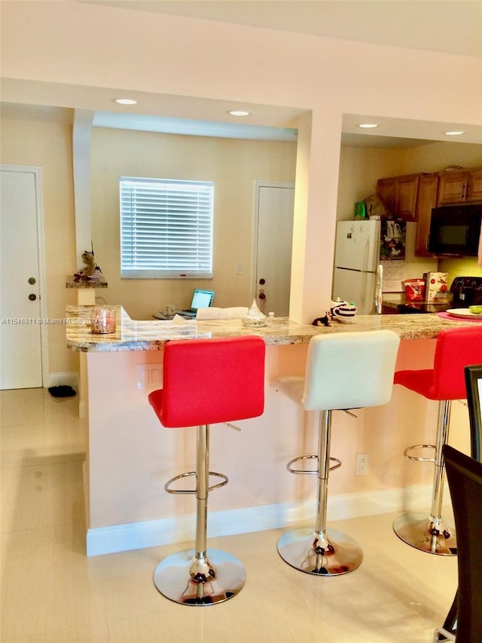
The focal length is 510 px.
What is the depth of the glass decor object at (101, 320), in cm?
225.8
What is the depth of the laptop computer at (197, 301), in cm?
503.9
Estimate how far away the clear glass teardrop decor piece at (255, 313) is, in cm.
258.2
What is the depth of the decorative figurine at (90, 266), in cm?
432.4
